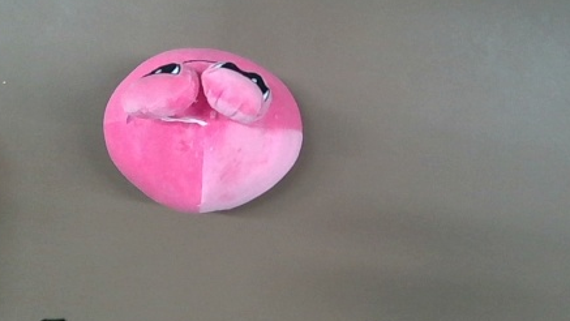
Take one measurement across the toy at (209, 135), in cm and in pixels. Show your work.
Real span ≈ 16.4 cm
Endpoints: (139, 65), (265, 190)
Span in the image = √((265 - 139)² + (190 - 65)²) = 177 px
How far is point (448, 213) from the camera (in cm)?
57.2
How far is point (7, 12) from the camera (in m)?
0.535
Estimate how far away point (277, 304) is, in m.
0.583
